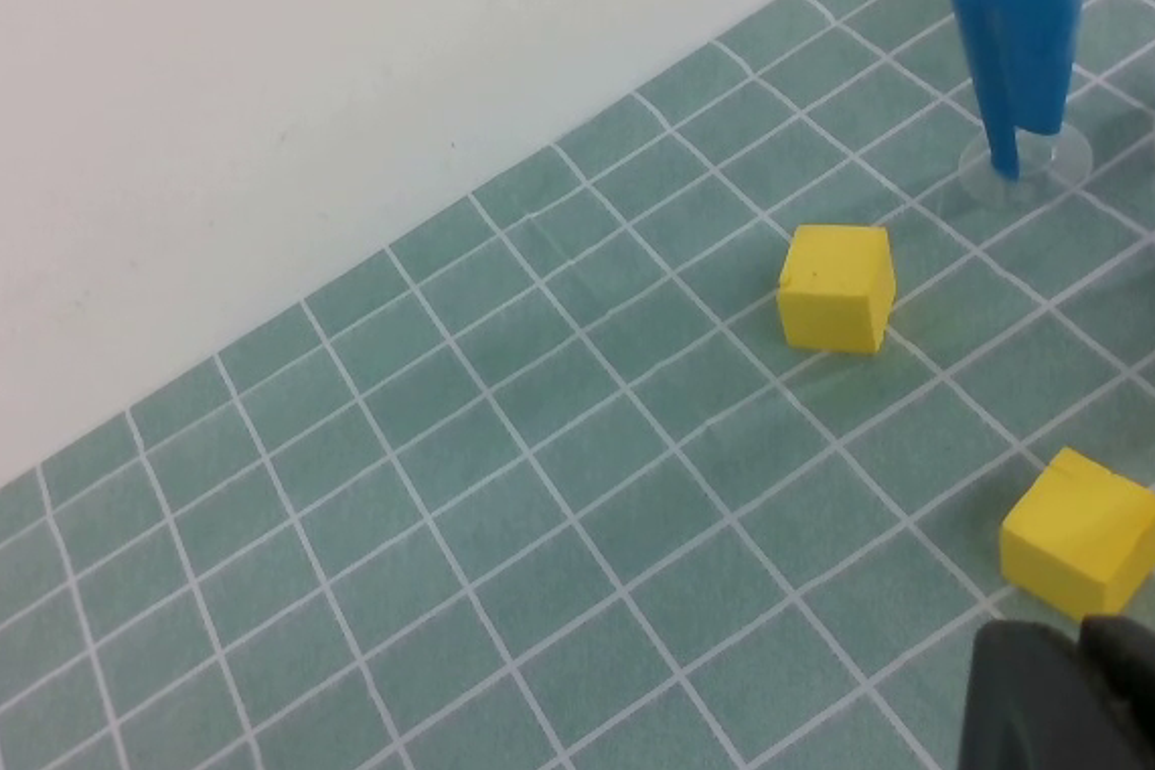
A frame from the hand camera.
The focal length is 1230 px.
1. Suppose the image is cut in two down the middle and only the right piece is saved. Is the yellow block seen at [1083, 537] in the saved piece?
yes
2. Measuring sideways from the yellow block seen at [1083, 537], which edge of the frame, right or left, could a ruler reach only in the longest distance?
left
